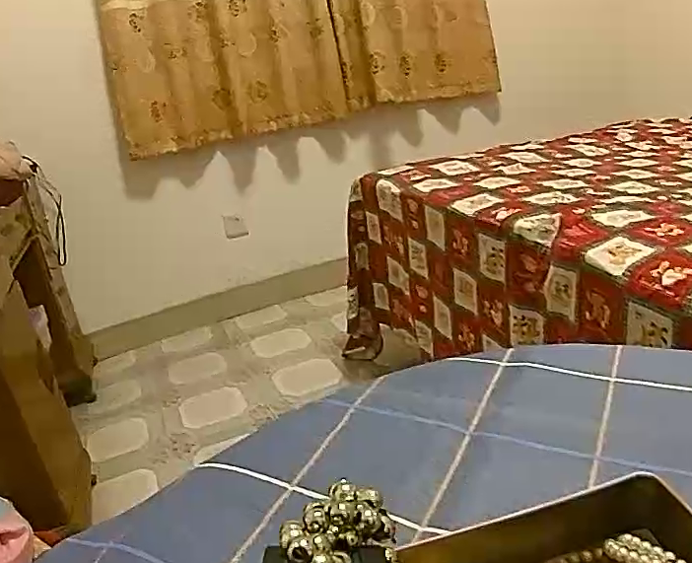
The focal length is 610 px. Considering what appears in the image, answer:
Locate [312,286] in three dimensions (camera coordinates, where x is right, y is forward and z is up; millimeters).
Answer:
(-133, 2461, -20)

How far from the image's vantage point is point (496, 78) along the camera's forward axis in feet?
7.972

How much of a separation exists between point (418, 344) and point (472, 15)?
1.589m

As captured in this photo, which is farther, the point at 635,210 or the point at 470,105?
the point at 470,105

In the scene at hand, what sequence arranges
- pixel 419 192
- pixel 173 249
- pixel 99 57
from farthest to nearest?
pixel 173 249
pixel 99 57
pixel 419 192

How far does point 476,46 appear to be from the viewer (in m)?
2.353

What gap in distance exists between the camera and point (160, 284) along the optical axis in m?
2.246

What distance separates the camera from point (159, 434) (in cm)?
162.1

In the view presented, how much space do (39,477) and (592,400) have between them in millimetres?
1057

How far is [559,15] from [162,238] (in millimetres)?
1997

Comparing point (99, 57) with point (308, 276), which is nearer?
point (99, 57)

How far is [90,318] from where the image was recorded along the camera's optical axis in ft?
7.117

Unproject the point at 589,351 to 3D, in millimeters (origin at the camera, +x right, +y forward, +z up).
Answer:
(201, 469, -51)

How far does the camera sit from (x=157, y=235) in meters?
2.192

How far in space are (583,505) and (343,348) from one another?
63.23 inches

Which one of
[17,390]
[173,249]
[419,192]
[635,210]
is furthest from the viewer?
[173,249]

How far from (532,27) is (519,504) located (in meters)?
2.607

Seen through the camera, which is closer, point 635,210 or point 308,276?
point 635,210

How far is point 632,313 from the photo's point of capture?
0.679 m

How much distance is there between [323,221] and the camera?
242.4 centimetres

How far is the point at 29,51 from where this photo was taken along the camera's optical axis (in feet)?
6.000

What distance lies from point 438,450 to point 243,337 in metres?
1.838

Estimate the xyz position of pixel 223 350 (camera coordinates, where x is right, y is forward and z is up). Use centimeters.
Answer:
(-43.1, 209.5, -23.7)
